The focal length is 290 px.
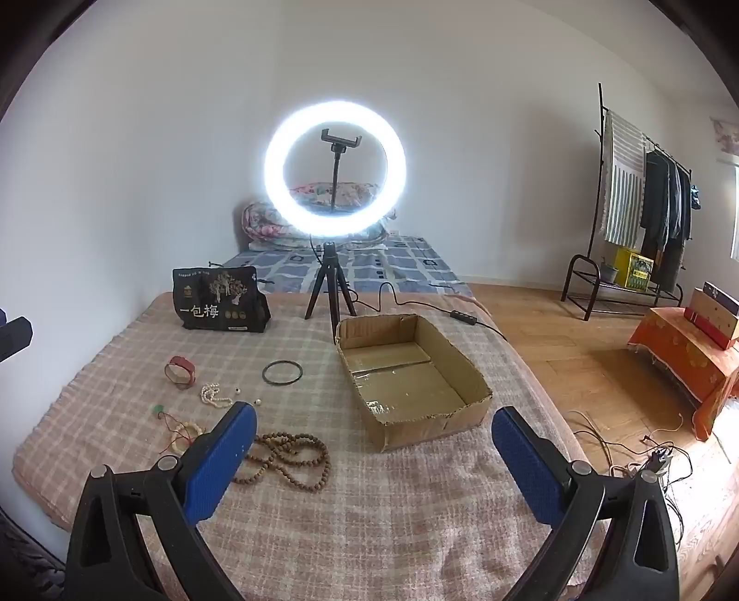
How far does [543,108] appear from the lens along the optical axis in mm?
1315

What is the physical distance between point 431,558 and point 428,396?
253 millimetres

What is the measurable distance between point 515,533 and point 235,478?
33.0cm

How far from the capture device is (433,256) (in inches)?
52.70

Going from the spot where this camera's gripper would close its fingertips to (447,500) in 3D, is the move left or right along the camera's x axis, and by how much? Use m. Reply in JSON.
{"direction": "right", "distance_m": 0.085}

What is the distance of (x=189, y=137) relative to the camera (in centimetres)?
71.4

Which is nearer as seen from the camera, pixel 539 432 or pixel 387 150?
pixel 539 432

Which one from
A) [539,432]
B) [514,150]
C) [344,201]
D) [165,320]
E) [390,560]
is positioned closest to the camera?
[390,560]

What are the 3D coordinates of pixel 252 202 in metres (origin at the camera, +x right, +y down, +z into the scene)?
(-0.568, -0.564, 1.188)

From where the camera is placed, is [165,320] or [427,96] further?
[427,96]

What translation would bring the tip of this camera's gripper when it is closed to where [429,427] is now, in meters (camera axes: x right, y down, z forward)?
(0.069, 0.092, 0.193)

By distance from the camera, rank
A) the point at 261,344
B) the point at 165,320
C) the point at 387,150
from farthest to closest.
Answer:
the point at 165,320 > the point at 261,344 > the point at 387,150

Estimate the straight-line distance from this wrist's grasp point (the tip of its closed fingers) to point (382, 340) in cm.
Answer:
42.7

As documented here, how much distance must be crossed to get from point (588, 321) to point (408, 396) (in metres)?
1.74

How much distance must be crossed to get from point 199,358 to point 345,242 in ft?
3.27

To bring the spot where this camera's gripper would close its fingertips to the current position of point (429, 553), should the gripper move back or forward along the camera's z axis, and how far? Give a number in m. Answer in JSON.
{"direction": "forward", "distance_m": 0.081}

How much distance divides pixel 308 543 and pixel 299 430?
16.7cm

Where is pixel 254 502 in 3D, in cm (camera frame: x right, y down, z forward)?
(-13.4, 20.6, 25.6)

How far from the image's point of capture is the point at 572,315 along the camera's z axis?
1542mm

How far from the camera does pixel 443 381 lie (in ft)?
1.52

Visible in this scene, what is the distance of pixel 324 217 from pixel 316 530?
500 millimetres

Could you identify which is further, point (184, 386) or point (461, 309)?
point (461, 309)

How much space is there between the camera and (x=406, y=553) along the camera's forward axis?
0.21 m

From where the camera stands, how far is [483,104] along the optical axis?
136.1cm

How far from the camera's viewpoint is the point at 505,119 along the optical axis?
1.40 m

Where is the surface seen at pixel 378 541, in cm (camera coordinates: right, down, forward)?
(0.7, 22.5, 22.8)

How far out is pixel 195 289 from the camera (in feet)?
1.83
